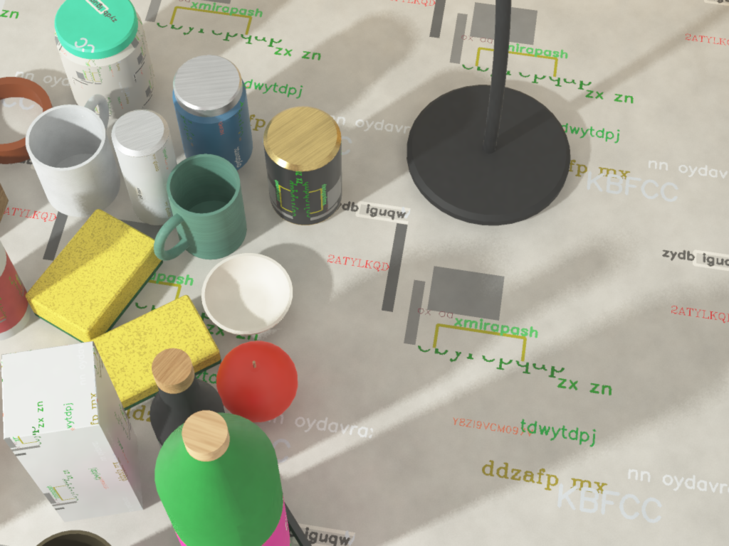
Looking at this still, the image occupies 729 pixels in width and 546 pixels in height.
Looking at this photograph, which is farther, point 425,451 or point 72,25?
point 72,25

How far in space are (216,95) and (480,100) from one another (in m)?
0.292

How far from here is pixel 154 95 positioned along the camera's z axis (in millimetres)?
1309

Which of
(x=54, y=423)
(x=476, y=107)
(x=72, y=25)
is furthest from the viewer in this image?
(x=476, y=107)

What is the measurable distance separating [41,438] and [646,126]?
72.1 cm

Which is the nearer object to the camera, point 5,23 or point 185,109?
point 185,109

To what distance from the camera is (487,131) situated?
122.8cm

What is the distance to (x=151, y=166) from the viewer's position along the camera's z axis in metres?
1.136

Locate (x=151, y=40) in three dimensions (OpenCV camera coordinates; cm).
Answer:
(-23.4, -25.6, 134.4)

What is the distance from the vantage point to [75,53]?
120.1 cm

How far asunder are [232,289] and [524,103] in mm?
367

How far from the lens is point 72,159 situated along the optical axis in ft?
4.153

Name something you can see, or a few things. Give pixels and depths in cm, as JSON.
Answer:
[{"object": "sponge", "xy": [148, 339], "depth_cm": 114.8}]

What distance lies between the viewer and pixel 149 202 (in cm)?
119.0

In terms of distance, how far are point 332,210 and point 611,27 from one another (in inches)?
15.48

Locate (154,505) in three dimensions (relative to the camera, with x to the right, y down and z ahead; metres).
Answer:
(-0.189, 0.210, 1.099)

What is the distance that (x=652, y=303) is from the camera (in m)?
1.199

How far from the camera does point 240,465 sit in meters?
0.835
